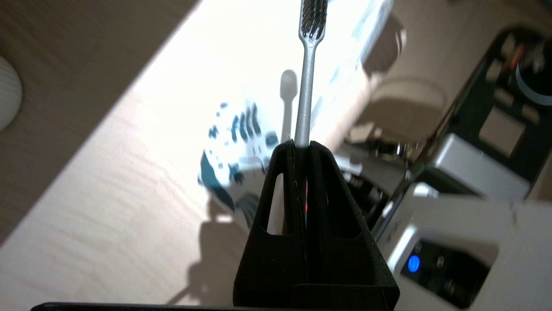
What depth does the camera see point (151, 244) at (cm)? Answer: approximately 26.0 cm
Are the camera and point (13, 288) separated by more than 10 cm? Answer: yes
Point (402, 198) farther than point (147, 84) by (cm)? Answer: approximately 14.1 cm
